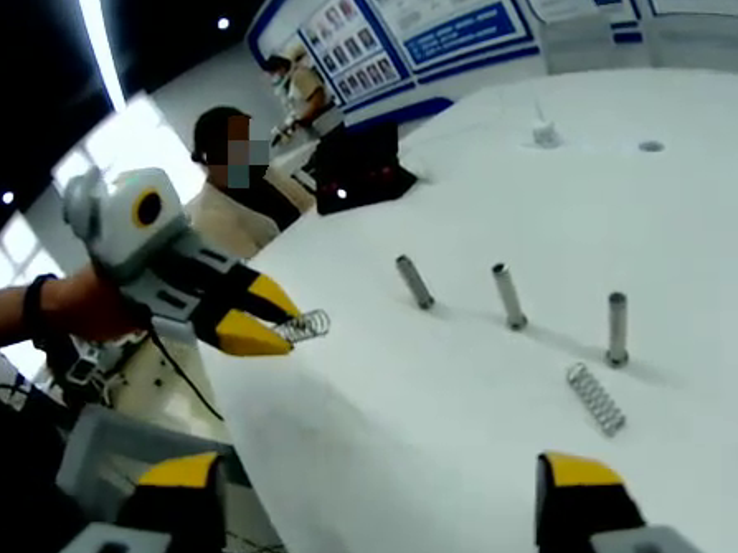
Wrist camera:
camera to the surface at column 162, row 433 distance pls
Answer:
Looks like 26.6 centimetres.
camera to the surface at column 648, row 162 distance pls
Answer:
Its depth is about 30.8 centimetres.
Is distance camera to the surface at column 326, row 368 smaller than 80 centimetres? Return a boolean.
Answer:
true
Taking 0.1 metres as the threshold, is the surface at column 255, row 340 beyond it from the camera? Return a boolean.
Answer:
true
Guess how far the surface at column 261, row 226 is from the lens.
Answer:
The surface at column 261, row 226 sits about 100.5 centimetres away.
